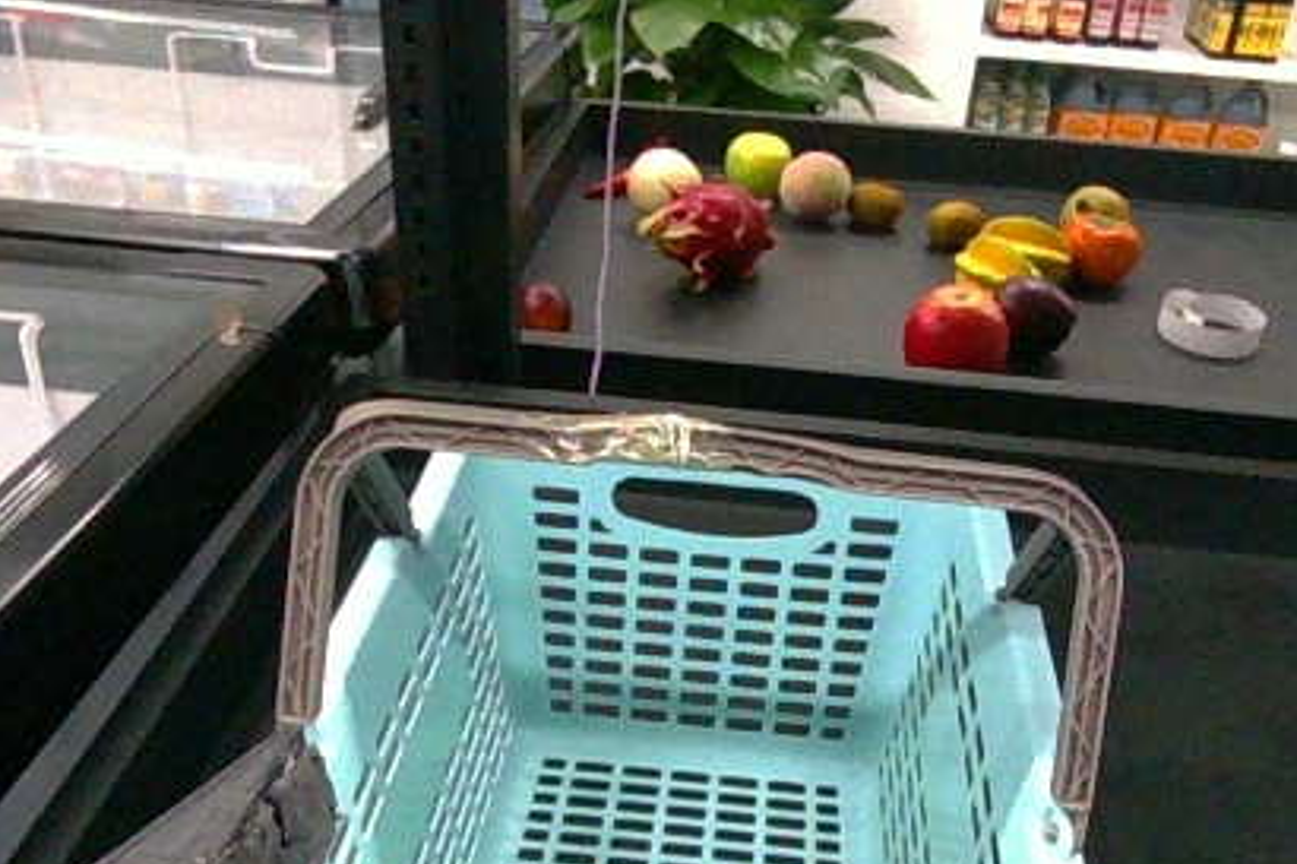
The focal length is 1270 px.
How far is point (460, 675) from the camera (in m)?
0.641
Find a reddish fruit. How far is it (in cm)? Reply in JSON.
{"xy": [960, 330], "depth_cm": 117.2}
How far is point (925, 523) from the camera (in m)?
0.672
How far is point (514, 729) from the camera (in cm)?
75.1
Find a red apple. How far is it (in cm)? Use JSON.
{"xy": [545, 305], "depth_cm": 117.4}
